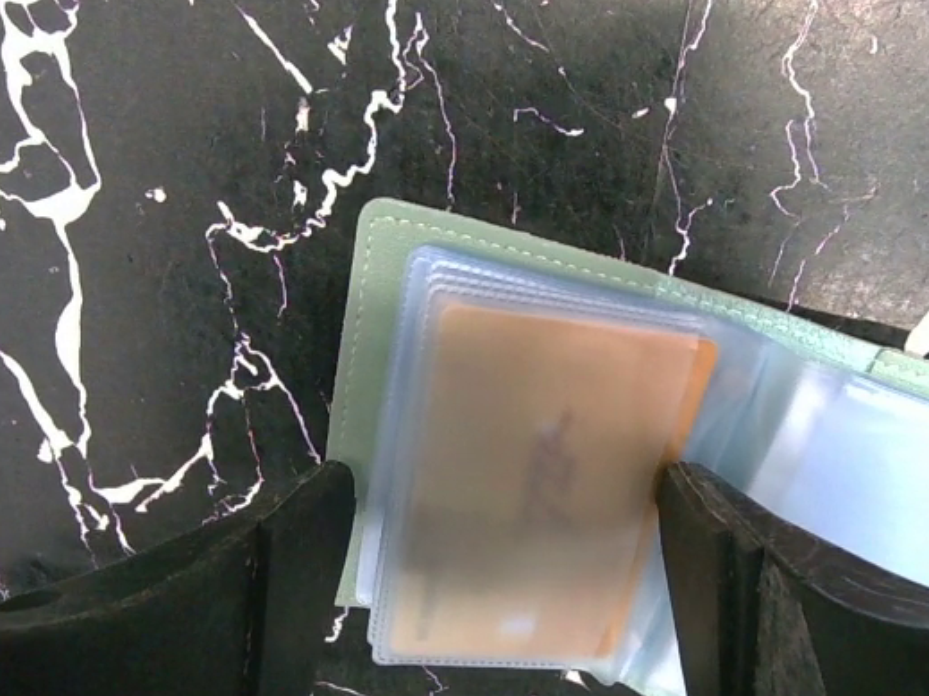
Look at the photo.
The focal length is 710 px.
Input: What lateral offset do the fingertips have to make up to be aligned with the tan card at pixel x=552, y=424?
Output: 1.0cm right
Input: What distance along the pointing axis separates the jaws from the tan card at pixel x=552, y=424?
Output: 0.6cm
